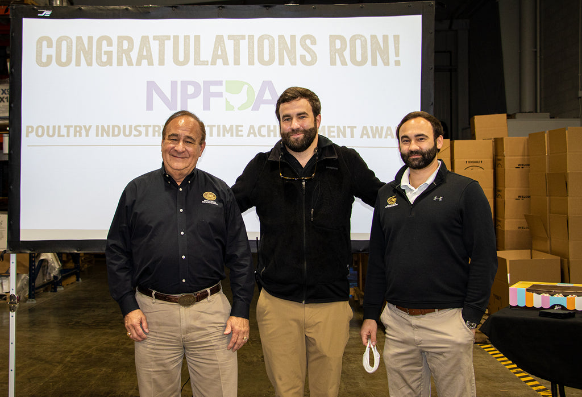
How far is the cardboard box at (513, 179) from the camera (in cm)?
474.2
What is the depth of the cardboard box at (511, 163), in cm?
474.2
